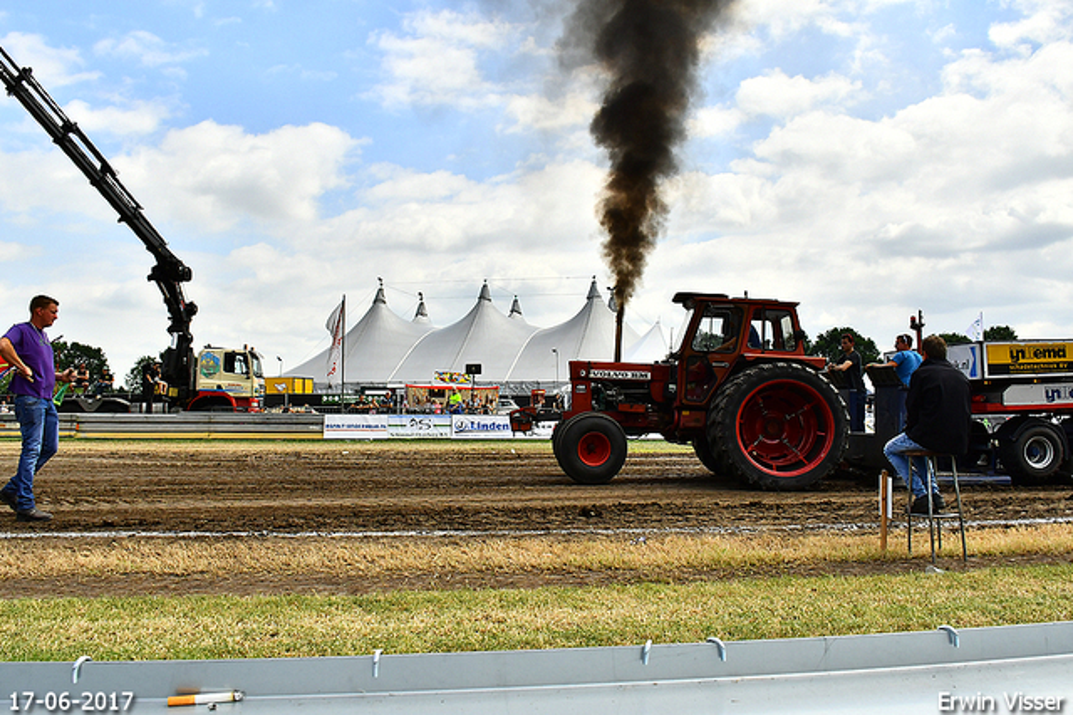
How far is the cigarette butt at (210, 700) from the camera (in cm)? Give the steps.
Opposite edges: (167, 701), (243, 698)
Actual span: about 26.0 cm
Span in pixels = sqrt((243 - 167)^2 + (701 - 698)^2) = 76 px
Focal length: about 760 px
Depth = focal length * actual span / span in pixels = 760 * 26.0 / 76 = 260.0 cm
